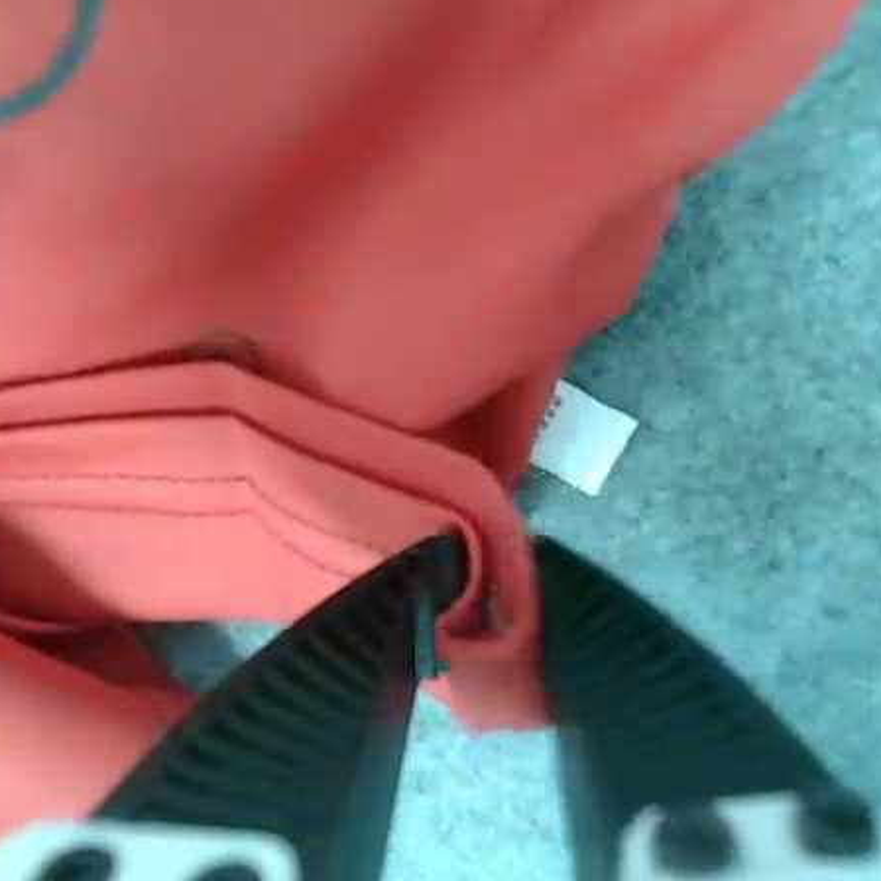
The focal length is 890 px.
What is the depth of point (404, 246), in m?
0.117
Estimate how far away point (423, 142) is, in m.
0.113
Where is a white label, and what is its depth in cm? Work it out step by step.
Location: (581, 439)
Opposite edges: (557, 477), (599, 402)
Span in the image = √((599 - 557)² + (477 - 402)²) = 86 px
True span ≈ 1.4 cm
Distance from the camera = focal length × true span / span in the image = 890 × 1.4 / 86 = 14.5 cm
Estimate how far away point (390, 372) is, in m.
0.122
